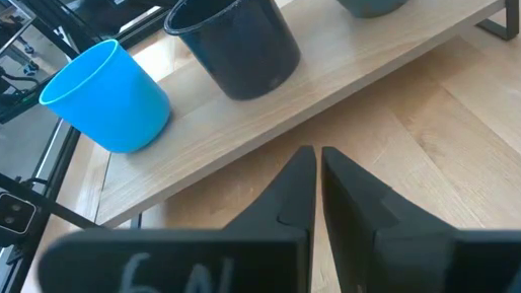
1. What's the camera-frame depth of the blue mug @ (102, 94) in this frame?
28.1 cm.
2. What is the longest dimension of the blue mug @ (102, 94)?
11.3 cm.
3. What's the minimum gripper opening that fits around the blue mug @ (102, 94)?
7.7 cm.
